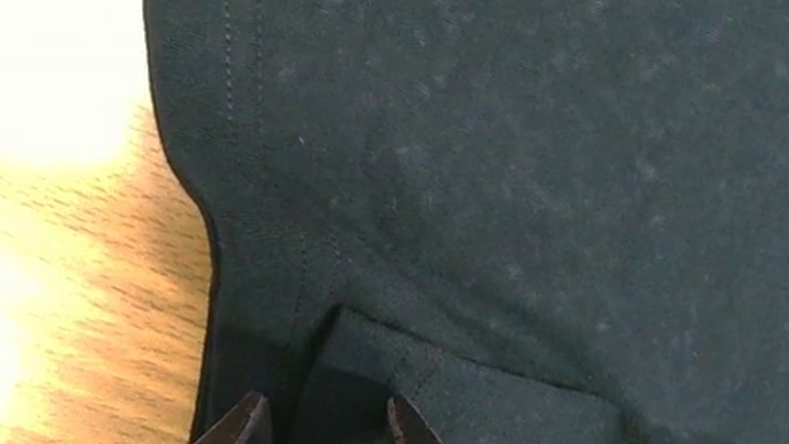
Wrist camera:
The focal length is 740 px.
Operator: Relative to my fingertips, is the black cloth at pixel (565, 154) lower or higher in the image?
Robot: higher
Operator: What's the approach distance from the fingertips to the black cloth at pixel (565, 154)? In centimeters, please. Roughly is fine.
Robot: 5 centimeters
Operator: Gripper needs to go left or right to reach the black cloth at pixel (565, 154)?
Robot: right
